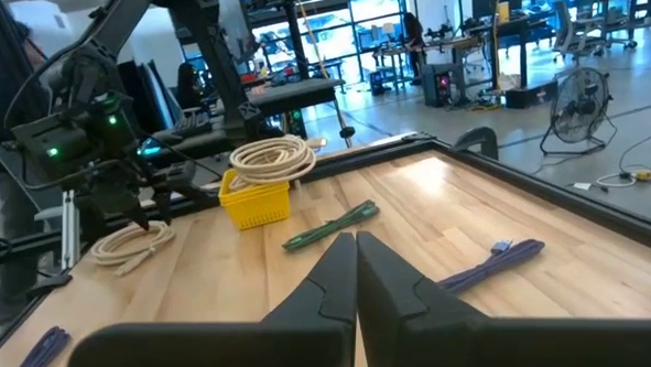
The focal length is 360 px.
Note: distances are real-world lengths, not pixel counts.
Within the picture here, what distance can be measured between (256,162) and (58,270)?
0.387 m

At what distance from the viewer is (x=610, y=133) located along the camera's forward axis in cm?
298.3

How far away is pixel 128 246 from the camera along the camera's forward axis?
643 mm

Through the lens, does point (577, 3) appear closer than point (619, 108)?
No

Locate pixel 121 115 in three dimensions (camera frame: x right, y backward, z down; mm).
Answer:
(-292, -507, -98)

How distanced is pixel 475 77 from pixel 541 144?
7.267 feet

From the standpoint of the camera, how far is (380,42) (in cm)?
513.5

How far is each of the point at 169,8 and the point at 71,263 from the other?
470 mm

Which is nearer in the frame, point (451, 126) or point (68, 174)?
point (68, 174)

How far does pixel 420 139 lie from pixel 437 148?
0.202ft

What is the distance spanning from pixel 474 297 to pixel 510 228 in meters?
0.141

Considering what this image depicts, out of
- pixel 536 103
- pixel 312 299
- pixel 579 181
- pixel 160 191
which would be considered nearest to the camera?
pixel 312 299

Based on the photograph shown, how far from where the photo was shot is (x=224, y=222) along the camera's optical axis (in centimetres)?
65.7

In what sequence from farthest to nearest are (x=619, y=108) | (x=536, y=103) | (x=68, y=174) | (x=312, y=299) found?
1. (x=536, y=103)
2. (x=619, y=108)
3. (x=68, y=174)
4. (x=312, y=299)

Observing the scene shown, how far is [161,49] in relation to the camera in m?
4.377

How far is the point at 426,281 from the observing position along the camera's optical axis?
0.073 metres

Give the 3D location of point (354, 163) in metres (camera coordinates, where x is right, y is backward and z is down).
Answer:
(0.062, -0.783, -0.043)

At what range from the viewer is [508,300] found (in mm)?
336

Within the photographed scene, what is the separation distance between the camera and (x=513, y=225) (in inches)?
17.73

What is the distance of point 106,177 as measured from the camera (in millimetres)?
506

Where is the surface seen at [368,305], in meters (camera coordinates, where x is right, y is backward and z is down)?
(0.010, -0.084, 0.029)

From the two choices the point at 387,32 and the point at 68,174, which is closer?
the point at 68,174

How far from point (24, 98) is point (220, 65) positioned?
342 mm
